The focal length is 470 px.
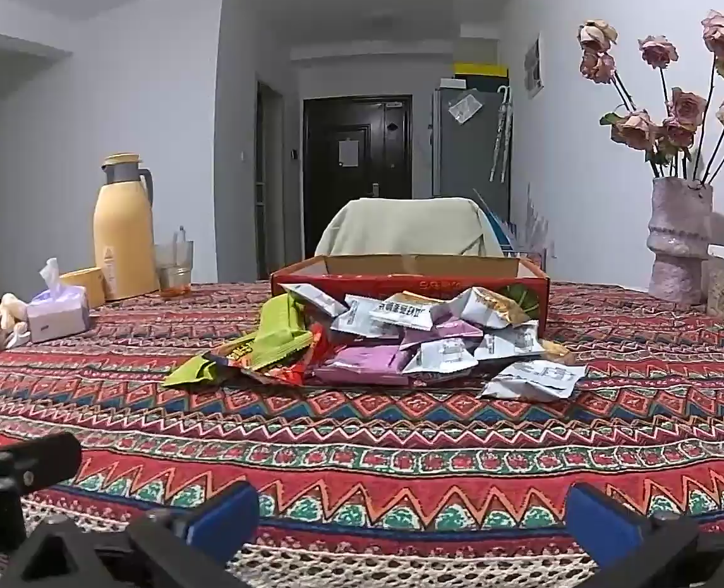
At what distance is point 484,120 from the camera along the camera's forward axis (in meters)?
3.101

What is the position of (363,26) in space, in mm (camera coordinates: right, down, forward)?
(-56, -2631, 4064)

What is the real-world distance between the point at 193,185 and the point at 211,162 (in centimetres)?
19.9

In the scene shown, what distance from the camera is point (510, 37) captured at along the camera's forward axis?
2.903 m

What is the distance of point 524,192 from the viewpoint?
8.818 feet

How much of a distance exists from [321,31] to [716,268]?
452.1cm

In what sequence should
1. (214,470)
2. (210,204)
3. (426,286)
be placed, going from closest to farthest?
1. (214,470)
2. (426,286)
3. (210,204)

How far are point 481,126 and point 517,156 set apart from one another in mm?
395

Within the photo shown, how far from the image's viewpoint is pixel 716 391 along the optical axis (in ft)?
1.081

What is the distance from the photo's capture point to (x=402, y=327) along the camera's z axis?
0.432 m

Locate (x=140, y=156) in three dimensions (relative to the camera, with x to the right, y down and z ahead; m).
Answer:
(-1.546, -1.003, 2.936)

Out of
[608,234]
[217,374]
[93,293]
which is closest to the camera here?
[217,374]

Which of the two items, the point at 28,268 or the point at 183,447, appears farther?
the point at 28,268

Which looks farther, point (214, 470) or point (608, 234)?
point (608, 234)

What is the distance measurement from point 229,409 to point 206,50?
10.326 feet

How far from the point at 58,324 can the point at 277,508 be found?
22.58 inches

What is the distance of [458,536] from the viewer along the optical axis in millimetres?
192

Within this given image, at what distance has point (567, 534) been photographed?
184 millimetres

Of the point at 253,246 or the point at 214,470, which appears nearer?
the point at 214,470

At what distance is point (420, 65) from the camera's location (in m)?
4.646

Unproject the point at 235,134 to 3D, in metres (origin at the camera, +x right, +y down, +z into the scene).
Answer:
(-0.944, -1.197, 3.264)

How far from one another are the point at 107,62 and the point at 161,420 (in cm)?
359.8

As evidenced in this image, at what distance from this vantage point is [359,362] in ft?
1.251
